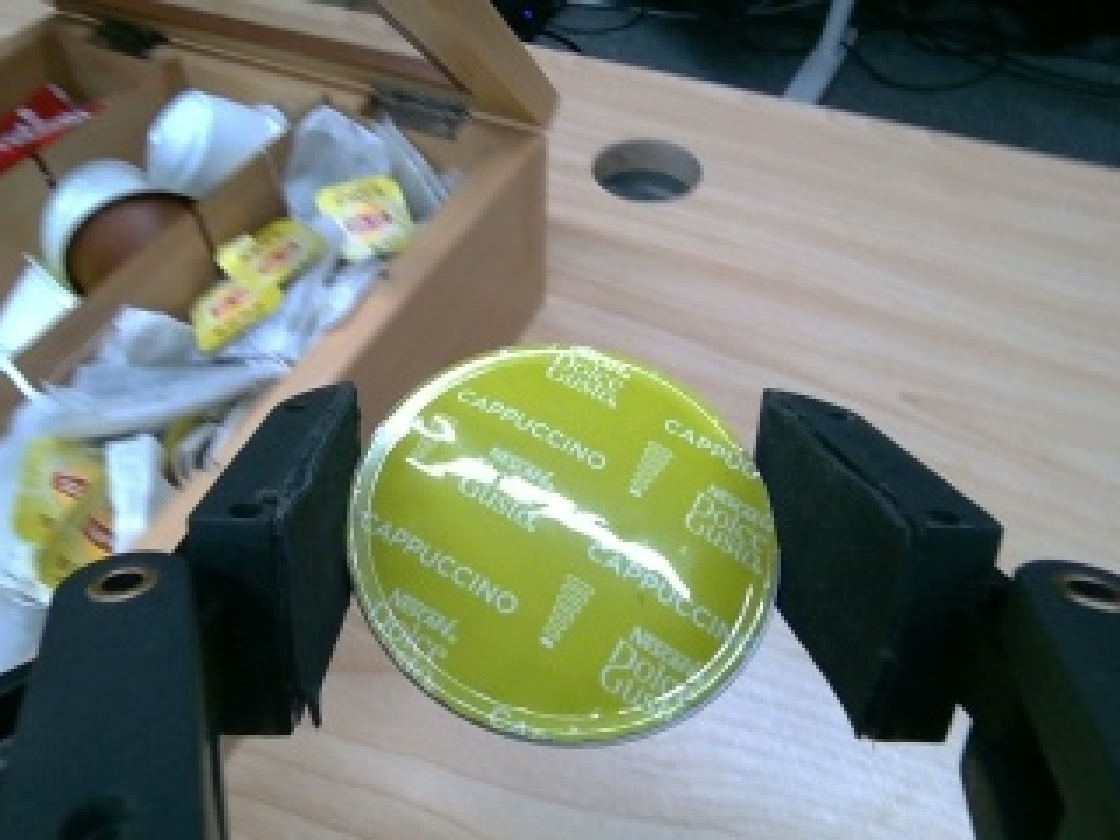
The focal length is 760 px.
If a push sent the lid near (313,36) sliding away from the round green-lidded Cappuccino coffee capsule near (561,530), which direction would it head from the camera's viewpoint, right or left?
left
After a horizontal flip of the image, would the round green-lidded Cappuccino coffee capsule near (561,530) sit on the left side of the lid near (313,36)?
yes
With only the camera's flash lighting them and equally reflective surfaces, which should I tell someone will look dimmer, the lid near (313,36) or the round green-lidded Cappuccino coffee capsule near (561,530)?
the lid
